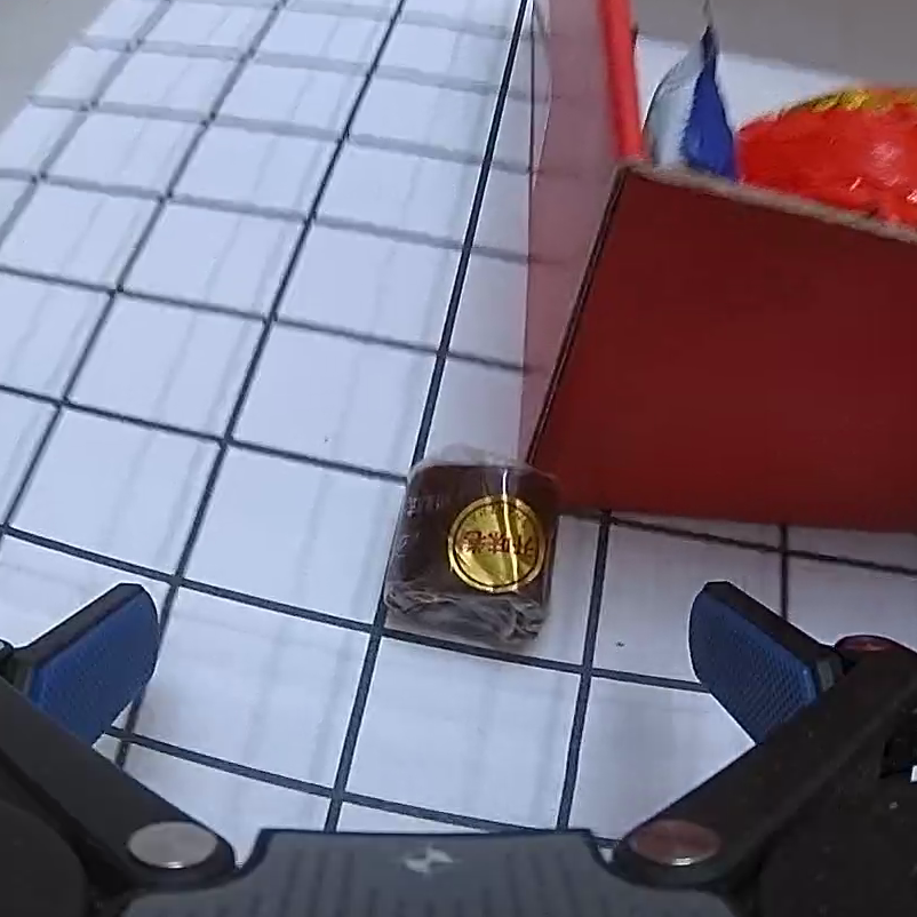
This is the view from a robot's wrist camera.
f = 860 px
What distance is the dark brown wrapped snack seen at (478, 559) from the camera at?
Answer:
0.168 m
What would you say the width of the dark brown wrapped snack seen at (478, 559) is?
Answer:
0.033 m
